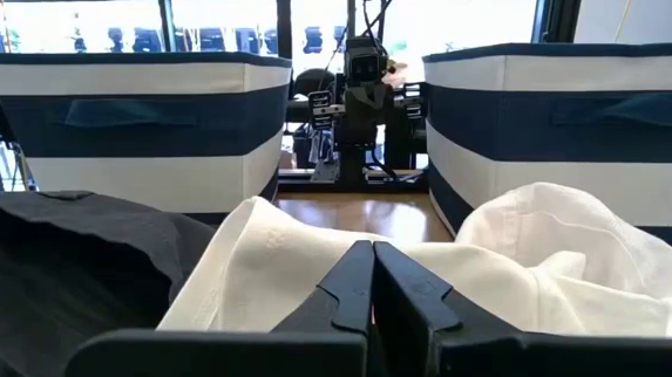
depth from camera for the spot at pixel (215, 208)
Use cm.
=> I'd say 42.1 cm.
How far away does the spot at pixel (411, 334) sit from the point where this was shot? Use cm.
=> 6.7 cm from the camera.
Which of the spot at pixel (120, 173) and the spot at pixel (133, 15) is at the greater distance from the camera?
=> The spot at pixel (133, 15) is farther.
